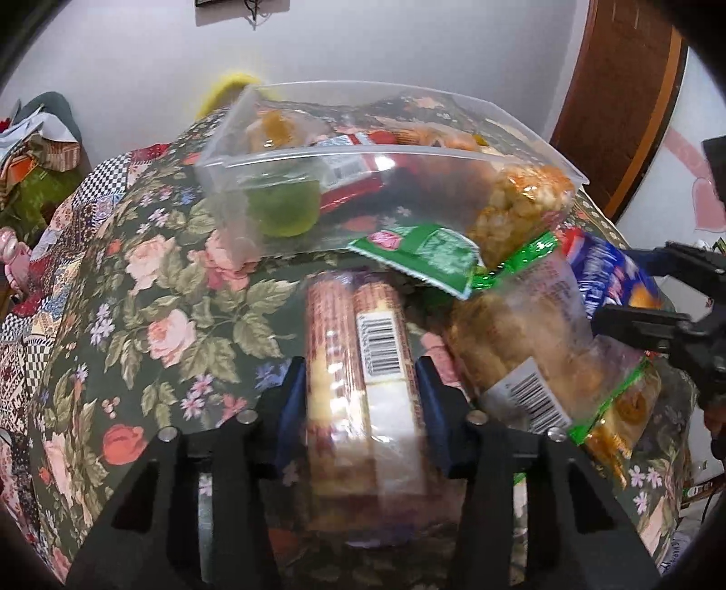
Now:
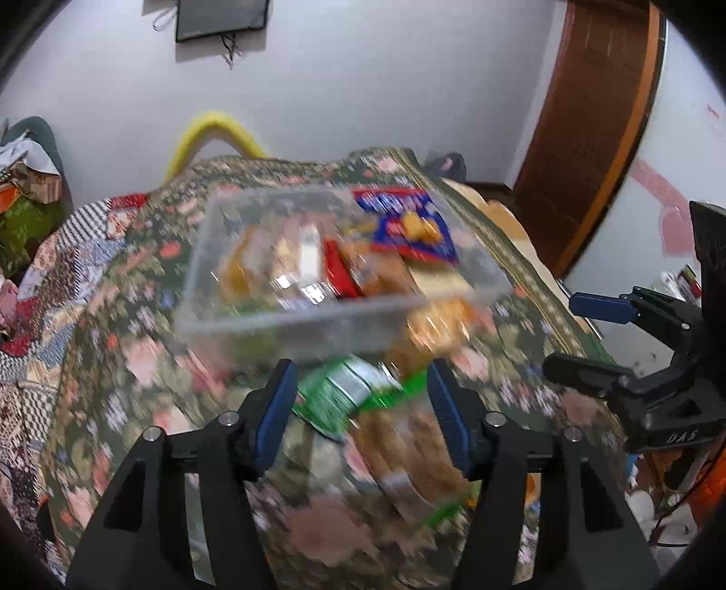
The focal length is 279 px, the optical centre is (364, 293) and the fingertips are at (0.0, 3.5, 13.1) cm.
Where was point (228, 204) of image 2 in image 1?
[263, 90]
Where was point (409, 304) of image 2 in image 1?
[495, 158]
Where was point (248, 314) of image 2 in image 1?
[290, 148]
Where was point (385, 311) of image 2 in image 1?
[466, 163]
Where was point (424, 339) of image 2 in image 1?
[528, 192]
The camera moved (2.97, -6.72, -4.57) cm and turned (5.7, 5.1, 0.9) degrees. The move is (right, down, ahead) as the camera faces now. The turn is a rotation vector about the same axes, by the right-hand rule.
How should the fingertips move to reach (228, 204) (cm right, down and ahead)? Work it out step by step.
Match in image 1: (263, 90)
Lens distortion: too large to triangulate
Estimated depth: about 24.1 cm
Right of the camera: about -13.4 cm
Down from the camera: about -8.7 cm
Offset = (right, down, depth) - fingertips = (-13.4, -8.7, 24.1) - (0.0, 3.5, 13.1) = (-13.4, -12.2, 11.0) cm
Between the fingers? no
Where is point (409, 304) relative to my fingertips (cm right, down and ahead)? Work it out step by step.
Match in image 1: (495, 158)
Lens distortion: too large to triangulate
Estimated depth: about 18.5 cm
Right of the camera = (x - centre x) * depth / focal length = (409 - 364) * 18.5 / 279 = 3.0 cm
Down from the camera = (y - centre y) * depth / focal length = (304 - 293) * 18.5 / 279 = 0.7 cm
Offset = (right, down, depth) - fingertips = (3.0, 0.7, 18.5) - (0.0, 3.5, 13.1) = (3.0, -2.8, 5.4) cm
Between the fingers? no
